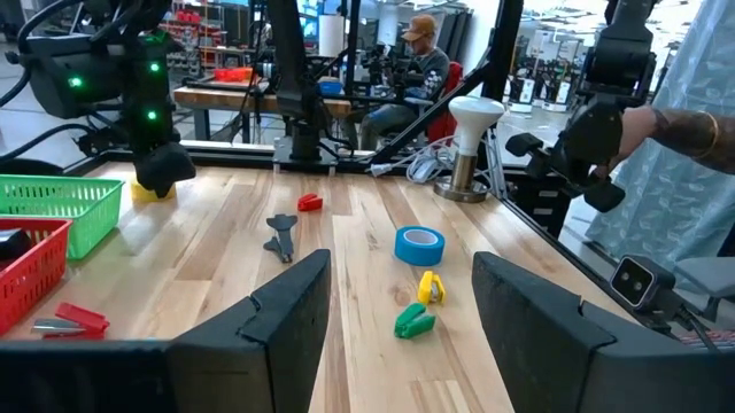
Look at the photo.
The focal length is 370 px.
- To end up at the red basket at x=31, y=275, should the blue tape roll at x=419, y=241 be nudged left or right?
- Left.
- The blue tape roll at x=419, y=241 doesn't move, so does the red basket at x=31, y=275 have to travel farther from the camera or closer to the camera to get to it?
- Farther.
